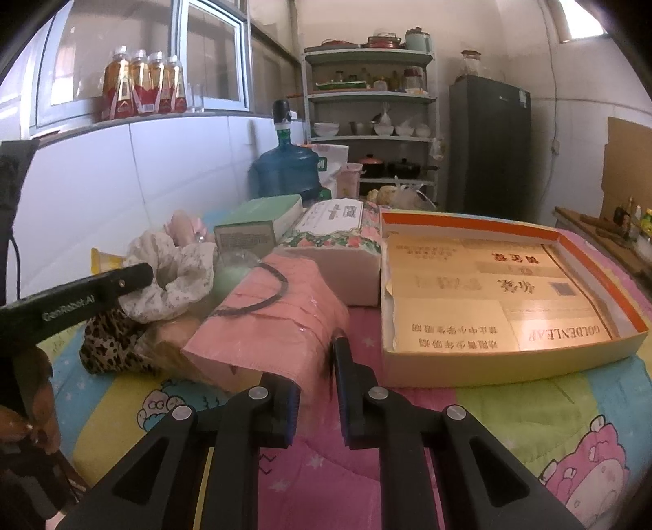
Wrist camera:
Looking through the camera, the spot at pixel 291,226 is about 22.6 cm away.
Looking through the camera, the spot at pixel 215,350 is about 9.8 cm away.
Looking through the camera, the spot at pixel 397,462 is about 4.6 cm away.
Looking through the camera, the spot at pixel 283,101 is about 80.2 cm away.
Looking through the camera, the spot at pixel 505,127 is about 116.5 cm away.
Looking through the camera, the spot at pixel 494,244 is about 27.7 cm away.
